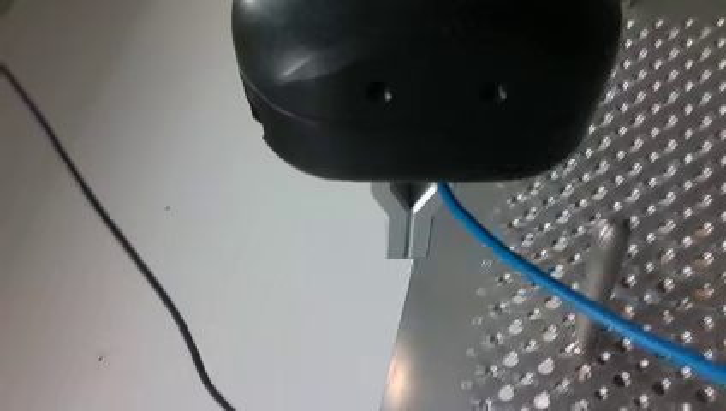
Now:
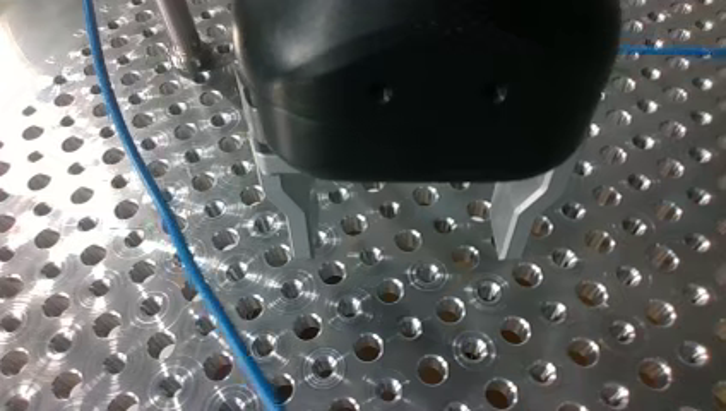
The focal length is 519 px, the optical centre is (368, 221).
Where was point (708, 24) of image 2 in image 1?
out of view
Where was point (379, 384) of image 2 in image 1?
out of view
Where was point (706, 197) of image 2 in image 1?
out of view
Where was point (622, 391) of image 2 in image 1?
out of view
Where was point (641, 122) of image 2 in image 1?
out of view
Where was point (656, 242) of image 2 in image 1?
out of view
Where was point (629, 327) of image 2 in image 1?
out of view
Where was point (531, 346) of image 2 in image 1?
out of view
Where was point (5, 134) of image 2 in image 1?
out of view
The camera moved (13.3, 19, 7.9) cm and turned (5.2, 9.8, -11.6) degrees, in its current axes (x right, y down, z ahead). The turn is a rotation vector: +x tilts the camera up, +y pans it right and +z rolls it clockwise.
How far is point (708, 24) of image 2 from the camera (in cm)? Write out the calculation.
In image 1: out of view, so can't triangulate
Depth ≈ 23.5 cm
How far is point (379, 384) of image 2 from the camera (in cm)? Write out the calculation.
In image 1: out of view, so can't triangulate
Depth ≈ 15.2 cm
